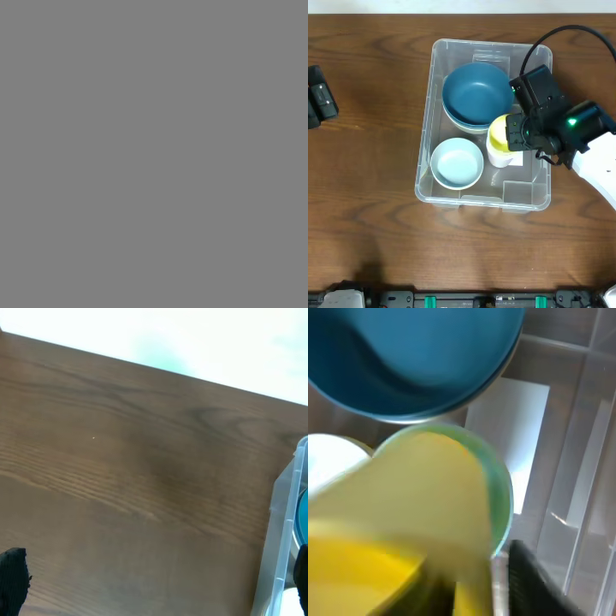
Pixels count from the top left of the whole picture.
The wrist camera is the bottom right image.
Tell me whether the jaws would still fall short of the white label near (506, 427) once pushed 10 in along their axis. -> No.
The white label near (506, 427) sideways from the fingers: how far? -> Right 2.5 cm.
